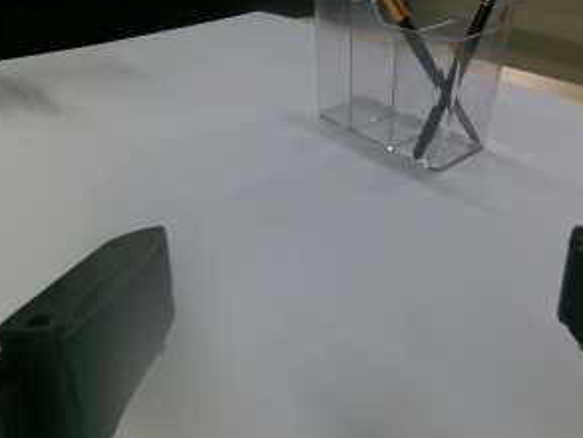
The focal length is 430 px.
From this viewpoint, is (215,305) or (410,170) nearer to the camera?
(215,305)

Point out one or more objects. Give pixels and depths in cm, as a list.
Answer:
- wooden-tipped stick (388, 0): 24.3 cm

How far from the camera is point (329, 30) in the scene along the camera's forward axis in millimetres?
303

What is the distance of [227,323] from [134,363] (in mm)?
123

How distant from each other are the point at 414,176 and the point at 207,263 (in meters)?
0.14

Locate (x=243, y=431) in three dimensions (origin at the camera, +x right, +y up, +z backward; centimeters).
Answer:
(-1.6, -7.3, -15.1)

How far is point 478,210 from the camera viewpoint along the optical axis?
24.1 cm

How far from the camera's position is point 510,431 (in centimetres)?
14.1

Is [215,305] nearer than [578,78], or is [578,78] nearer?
[215,305]

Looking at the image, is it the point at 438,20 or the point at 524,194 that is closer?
the point at 524,194

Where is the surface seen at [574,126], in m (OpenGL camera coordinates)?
(0.219, 0.072, -0.316)

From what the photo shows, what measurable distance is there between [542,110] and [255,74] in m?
0.27

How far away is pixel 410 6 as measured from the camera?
302 mm

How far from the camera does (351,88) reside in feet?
1.01

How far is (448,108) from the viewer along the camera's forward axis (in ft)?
0.82

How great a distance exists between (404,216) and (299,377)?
11.6 cm

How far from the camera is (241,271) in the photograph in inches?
8.49

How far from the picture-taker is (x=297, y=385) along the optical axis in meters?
0.16
